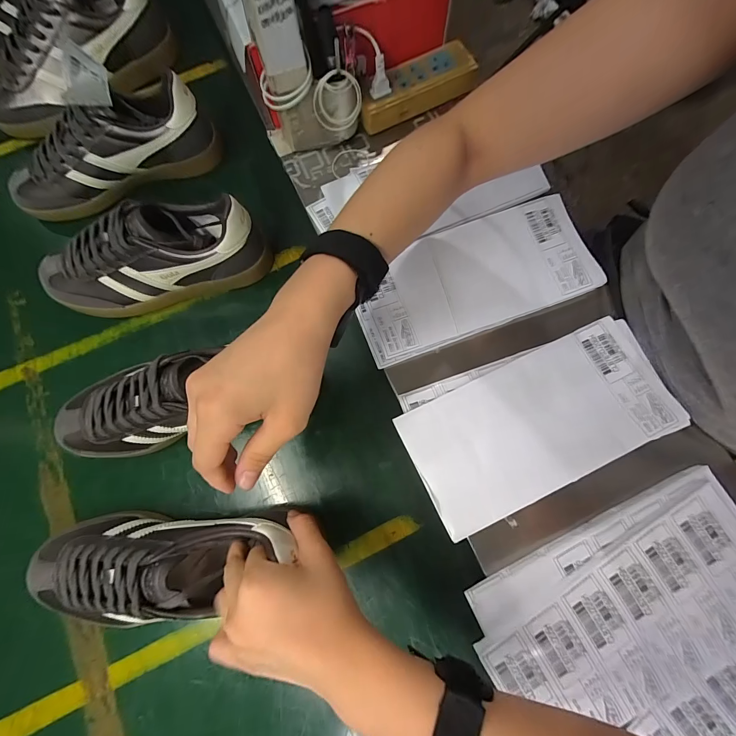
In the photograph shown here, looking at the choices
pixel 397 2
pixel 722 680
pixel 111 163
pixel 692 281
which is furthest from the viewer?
pixel 111 163

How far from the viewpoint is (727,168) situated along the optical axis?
170mm

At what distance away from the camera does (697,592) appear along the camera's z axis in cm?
28.3

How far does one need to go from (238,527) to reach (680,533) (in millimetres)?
382

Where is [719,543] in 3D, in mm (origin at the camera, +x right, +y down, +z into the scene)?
(305, 153, 290)

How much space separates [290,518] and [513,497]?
0.196 metres

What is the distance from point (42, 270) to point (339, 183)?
0.363 meters

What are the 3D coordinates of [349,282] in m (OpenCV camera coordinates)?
(-0.012, -0.058, 0.228)

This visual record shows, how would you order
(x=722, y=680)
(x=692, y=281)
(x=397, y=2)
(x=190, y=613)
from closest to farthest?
1. (x=692, y=281)
2. (x=190, y=613)
3. (x=722, y=680)
4. (x=397, y=2)

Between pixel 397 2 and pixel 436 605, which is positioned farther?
pixel 397 2

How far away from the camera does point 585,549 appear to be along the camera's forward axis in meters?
0.300

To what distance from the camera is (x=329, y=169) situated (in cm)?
42.7

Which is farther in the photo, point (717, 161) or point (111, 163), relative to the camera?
point (111, 163)

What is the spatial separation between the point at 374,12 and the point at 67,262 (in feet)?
1.471

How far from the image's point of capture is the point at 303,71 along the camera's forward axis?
1.149ft

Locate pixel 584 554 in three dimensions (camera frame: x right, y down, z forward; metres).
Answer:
(0.192, 0.166, 0.297)

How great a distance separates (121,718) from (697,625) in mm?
522

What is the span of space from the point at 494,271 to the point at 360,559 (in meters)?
0.336

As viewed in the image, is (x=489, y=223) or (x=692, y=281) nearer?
(x=692, y=281)

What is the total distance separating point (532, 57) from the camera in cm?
22.6

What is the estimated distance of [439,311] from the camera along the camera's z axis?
35.7 centimetres

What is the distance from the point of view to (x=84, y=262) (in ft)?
1.211

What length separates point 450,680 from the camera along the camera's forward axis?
0.203 meters
